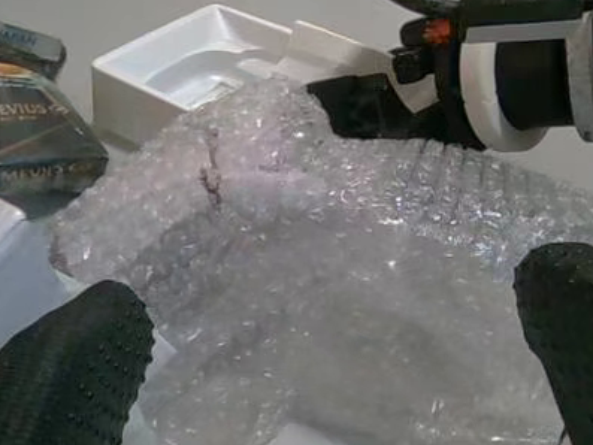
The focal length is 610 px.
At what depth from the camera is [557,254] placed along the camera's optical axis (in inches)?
3.63

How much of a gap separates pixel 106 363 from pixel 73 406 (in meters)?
0.011

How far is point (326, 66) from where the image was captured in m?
0.311

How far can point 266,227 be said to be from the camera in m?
0.177

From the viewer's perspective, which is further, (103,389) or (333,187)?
(333,187)

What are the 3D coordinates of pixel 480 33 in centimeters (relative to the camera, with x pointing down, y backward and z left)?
(-5.6, -18.6, -5.4)

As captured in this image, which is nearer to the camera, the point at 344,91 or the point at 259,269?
the point at 259,269

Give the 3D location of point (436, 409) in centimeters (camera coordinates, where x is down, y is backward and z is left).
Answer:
(6.3, -20.4, -4.7)

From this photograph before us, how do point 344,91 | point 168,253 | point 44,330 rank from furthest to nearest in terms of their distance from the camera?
point 344,91 > point 168,253 > point 44,330

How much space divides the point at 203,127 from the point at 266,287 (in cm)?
5.3

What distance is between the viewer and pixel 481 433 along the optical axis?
0.200m

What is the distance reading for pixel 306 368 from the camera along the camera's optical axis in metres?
0.210

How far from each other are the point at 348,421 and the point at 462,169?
9.0 centimetres

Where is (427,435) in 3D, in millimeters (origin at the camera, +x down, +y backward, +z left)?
(70, -199, -43)

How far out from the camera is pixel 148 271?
0.174 m

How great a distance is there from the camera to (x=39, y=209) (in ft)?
0.854

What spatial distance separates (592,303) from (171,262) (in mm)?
121

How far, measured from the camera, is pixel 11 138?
250 millimetres

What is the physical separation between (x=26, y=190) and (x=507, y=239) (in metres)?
0.189

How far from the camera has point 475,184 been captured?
0.631ft

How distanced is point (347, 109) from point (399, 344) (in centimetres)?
10.6

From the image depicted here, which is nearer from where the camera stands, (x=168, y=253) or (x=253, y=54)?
(x=168, y=253)

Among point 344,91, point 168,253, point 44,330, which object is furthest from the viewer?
point 344,91
